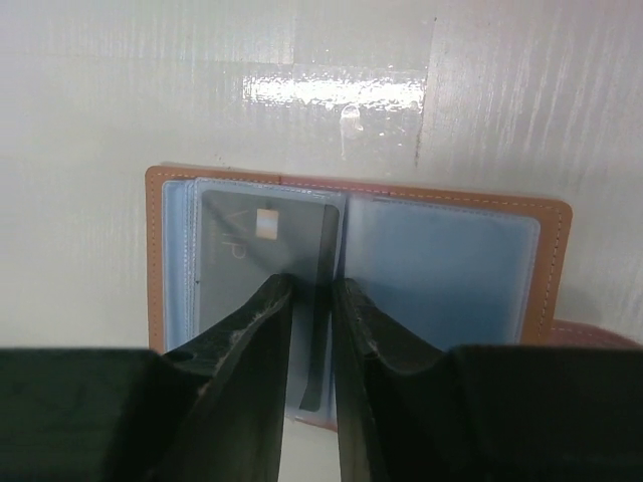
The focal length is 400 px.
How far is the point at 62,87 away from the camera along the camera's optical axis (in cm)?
17.3

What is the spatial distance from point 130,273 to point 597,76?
0.643 feet

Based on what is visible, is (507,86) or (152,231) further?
(152,231)

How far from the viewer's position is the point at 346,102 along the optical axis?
0.142 metres

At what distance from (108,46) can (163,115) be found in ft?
0.125

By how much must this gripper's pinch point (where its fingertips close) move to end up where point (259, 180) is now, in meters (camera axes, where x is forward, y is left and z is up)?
(0.006, 0.021, 0.041)

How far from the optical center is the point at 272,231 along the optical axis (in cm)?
14.9

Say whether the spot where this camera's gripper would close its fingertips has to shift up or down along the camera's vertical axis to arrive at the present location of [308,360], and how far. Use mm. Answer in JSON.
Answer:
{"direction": "down", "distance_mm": 30}

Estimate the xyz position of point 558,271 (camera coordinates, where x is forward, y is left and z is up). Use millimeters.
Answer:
(131, -80, -11)

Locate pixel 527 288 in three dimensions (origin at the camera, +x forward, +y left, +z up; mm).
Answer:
(132, -71, -17)

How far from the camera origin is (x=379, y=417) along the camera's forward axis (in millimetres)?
60

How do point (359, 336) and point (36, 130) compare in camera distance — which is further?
point (36, 130)

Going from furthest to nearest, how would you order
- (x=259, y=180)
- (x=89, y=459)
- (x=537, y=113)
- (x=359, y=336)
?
(x=259, y=180) → (x=537, y=113) → (x=359, y=336) → (x=89, y=459)

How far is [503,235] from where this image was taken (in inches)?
5.14

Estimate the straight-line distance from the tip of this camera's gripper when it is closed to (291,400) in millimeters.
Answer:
50

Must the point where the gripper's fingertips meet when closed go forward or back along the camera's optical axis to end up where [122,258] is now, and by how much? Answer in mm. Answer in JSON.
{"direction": "forward", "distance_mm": 33}

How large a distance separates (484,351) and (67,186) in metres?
0.202

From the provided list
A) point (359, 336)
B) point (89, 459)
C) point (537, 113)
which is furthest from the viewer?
point (537, 113)

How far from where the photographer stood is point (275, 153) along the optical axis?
0.152 m

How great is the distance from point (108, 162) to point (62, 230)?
0.147 feet

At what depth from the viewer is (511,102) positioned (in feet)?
0.419

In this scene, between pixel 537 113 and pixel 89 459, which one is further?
pixel 537 113

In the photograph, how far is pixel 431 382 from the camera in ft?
0.132

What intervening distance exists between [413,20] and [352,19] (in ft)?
0.069

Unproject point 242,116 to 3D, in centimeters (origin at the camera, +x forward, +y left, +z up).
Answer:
(15.3, 3.0, 4.7)

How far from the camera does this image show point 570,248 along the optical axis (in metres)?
0.131
